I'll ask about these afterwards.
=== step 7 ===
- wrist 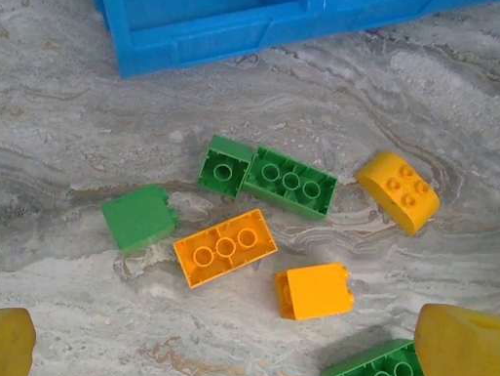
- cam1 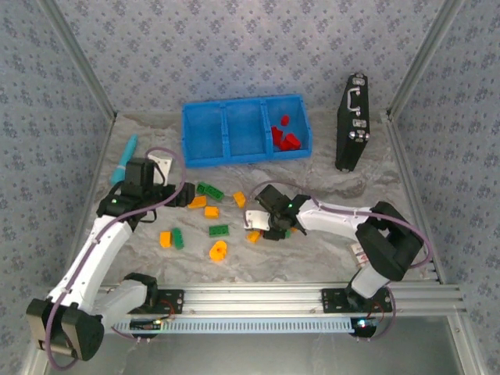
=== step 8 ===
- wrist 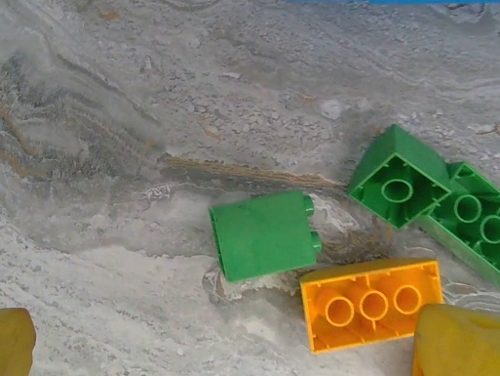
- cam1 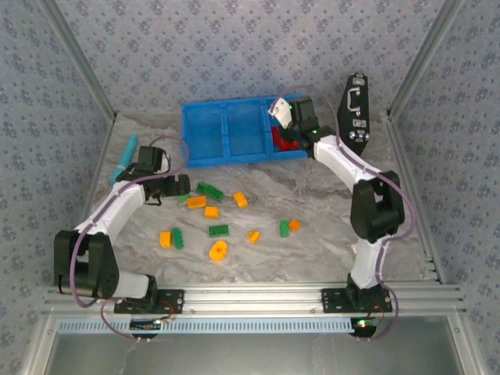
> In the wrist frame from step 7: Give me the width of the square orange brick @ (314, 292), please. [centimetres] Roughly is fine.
3
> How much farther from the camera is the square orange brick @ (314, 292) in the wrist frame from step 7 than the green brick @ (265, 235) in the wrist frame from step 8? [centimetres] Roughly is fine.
9
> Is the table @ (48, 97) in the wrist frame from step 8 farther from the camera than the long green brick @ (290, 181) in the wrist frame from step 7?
No
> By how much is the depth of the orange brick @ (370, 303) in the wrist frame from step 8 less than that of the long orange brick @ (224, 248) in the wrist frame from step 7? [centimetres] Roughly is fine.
9
